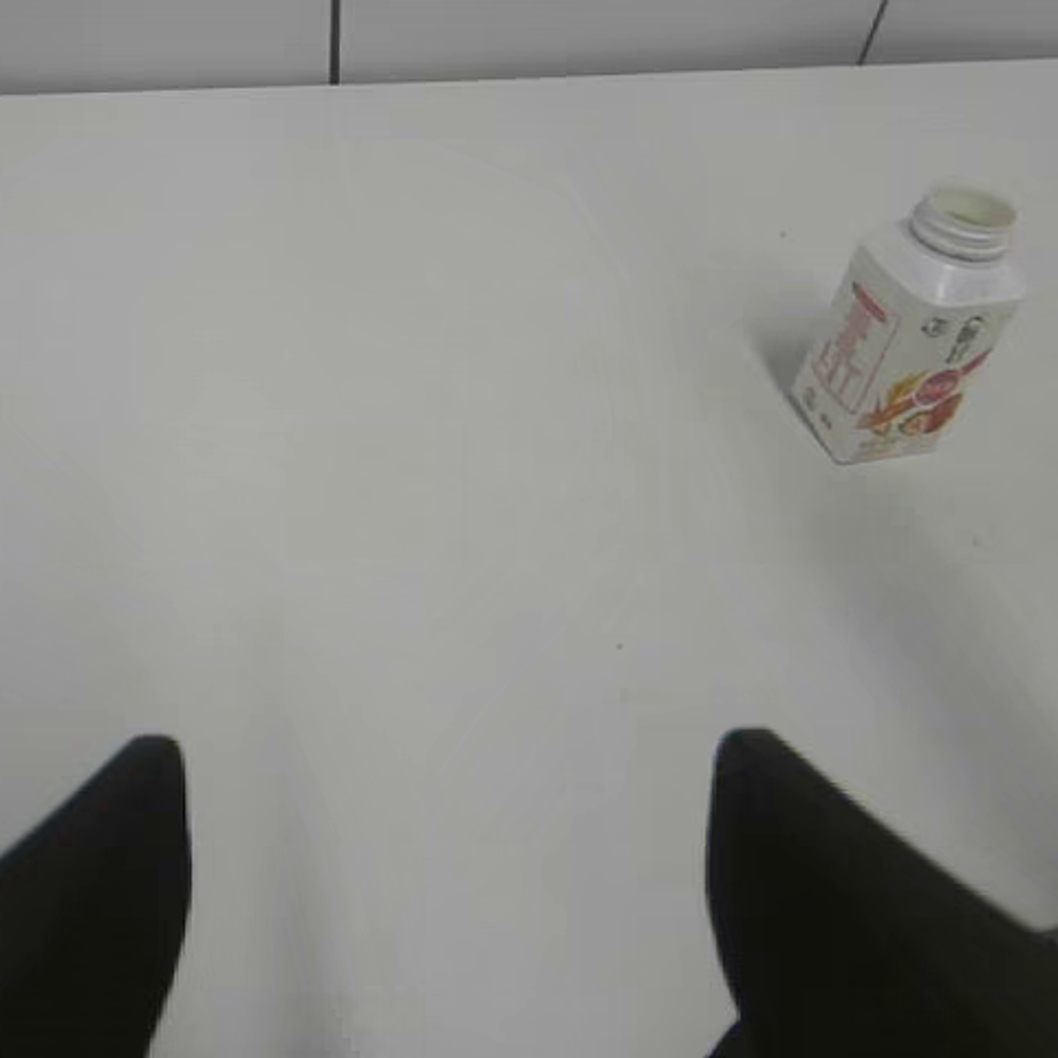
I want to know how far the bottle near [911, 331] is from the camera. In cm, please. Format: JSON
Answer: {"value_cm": 41.4}
